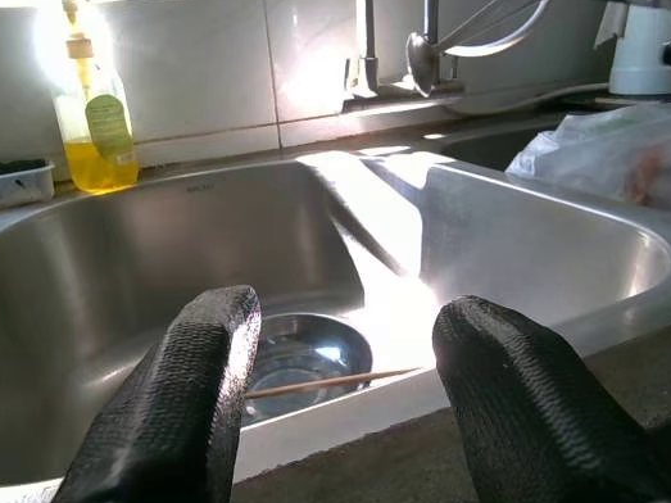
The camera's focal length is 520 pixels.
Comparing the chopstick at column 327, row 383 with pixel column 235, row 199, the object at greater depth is pixel column 235, row 199.
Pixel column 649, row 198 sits 43.7 centimeters from the camera.
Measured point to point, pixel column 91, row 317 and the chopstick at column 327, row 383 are 25.3 centimeters apart.
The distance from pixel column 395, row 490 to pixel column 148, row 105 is 56.0 centimeters.
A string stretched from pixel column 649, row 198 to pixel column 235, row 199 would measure 41.2 centimeters.
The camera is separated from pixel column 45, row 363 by 45.4 centimeters.
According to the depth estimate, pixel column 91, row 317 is 52.1 centimeters from the camera.
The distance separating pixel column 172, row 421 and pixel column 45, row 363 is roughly 47.0 centimeters.
